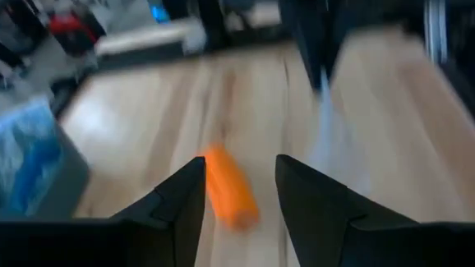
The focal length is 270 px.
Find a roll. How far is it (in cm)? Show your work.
Position in the image: (228, 189)
Edge pixels: (212, 144), (243, 231)
Apparent span = √((243 - 212)² + (231 - 144)²) = 92 px
True span ≈ 11.9 cm
Depth = focal length × true span / apparent span = 270 × 11.9 / 92 = 34.9 cm
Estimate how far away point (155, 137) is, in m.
0.477
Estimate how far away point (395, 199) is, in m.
0.299
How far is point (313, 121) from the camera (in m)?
0.402
